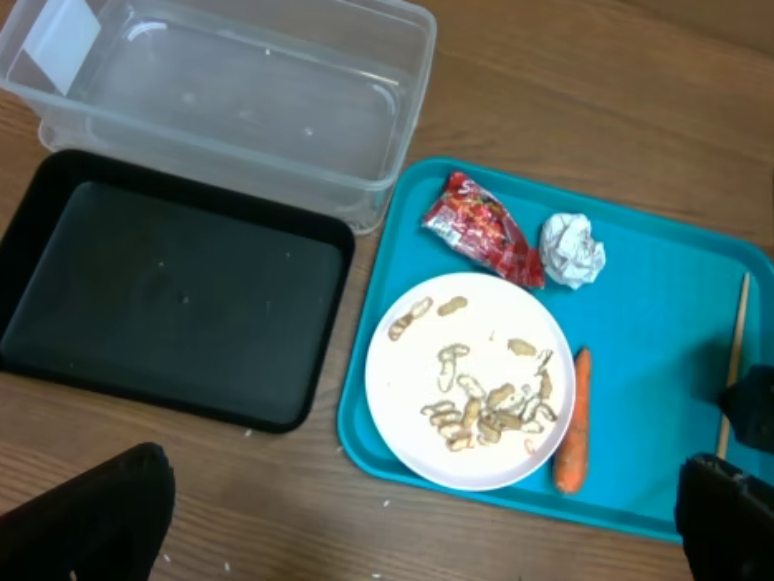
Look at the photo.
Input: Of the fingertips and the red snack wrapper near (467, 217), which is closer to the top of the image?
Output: the red snack wrapper near (467, 217)
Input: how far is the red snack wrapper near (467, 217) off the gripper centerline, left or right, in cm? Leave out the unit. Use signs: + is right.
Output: 3.7
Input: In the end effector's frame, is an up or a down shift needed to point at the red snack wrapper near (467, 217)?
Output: down
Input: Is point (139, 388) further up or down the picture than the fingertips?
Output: up
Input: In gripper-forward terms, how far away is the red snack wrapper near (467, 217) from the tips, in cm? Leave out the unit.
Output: 41.4
